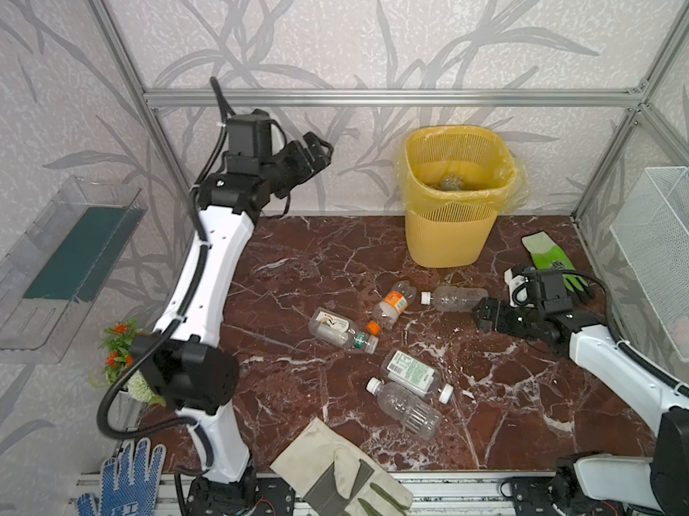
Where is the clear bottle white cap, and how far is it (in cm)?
(452, 182), 107.2 cm
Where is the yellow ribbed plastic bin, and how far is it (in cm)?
(456, 178), 108.0 cm
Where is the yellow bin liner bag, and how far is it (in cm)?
(466, 162), 109.8 cm
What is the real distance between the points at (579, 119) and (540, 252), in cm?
36.7
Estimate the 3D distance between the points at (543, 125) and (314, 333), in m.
0.805
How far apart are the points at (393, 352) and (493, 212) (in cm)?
41.3
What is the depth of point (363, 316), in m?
1.015
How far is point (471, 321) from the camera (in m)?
1.008
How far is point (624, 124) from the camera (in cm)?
102.5
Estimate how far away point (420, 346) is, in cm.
96.2
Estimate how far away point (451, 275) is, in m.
1.097
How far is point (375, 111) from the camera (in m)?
1.028
